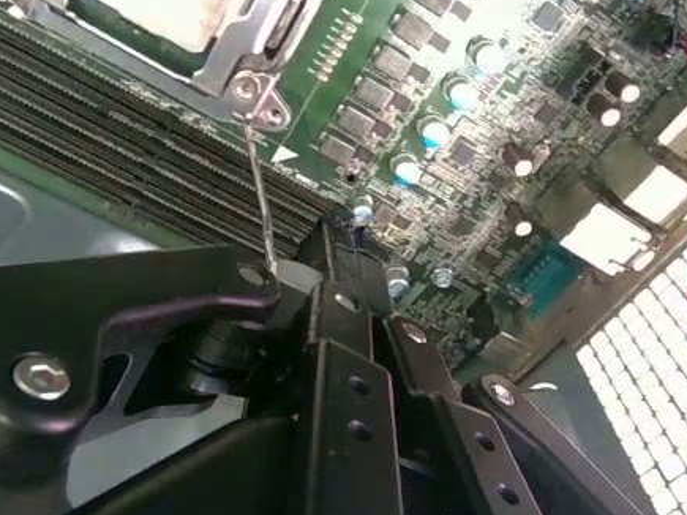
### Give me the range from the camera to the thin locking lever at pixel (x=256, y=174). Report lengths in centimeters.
Roughly 20.5 centimeters.

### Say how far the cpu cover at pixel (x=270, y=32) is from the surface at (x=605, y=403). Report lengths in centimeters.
Roughly 14.5 centimeters.

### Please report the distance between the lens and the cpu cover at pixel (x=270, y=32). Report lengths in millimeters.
Looks like 182 millimeters.

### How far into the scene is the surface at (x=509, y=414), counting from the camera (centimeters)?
Maybe 11.1 centimeters.

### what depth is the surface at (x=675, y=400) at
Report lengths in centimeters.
16.7 centimeters, roughly.

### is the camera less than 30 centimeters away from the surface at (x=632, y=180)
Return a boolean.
True

